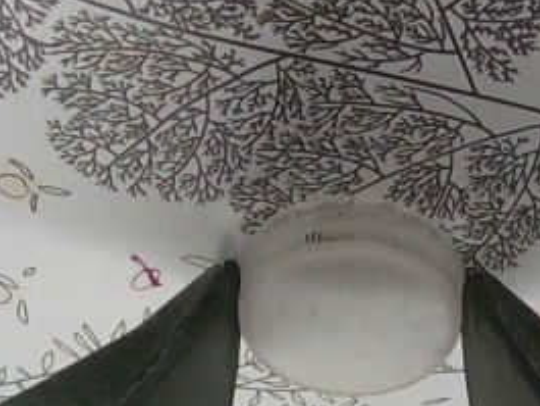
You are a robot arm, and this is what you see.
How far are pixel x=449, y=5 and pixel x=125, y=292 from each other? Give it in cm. 8.3 cm.
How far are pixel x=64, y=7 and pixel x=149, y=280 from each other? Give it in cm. 5.6 cm.
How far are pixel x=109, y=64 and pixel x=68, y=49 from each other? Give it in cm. 0.6 cm.
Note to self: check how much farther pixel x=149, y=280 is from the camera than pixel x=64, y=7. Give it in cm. 3.5 cm.
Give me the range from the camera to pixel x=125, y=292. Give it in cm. 15.7 cm.
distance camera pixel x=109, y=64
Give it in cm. 12.4 cm.
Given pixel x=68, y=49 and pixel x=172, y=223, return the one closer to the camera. Pixel x=68, y=49.
